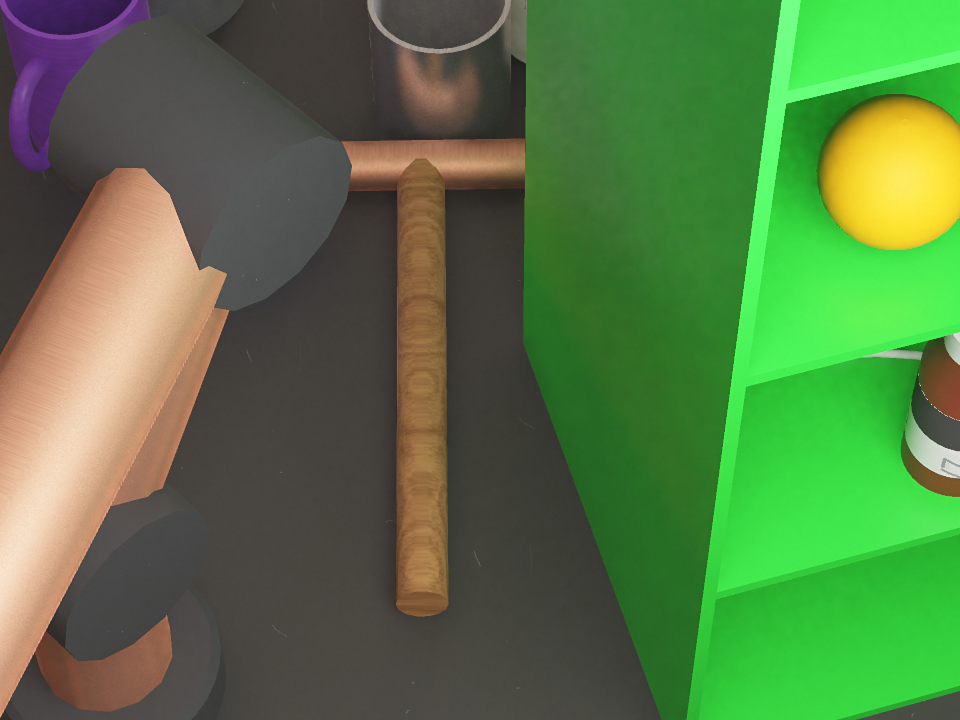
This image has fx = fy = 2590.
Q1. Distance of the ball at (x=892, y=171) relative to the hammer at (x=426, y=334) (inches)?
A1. 16.8 inches

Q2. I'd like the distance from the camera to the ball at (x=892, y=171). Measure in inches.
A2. 35.9 inches

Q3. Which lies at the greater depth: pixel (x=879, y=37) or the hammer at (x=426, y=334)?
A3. the hammer at (x=426, y=334)

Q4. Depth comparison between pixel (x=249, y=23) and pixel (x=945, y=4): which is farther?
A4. pixel (x=249, y=23)

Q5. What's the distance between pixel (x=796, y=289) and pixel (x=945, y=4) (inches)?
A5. 6.4 inches

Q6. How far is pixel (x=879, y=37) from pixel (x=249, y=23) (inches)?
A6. 27.4 inches

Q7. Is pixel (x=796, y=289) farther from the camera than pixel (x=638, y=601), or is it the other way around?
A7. pixel (x=638, y=601)

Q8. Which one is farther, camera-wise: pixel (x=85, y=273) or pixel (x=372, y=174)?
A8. pixel (x=372, y=174)

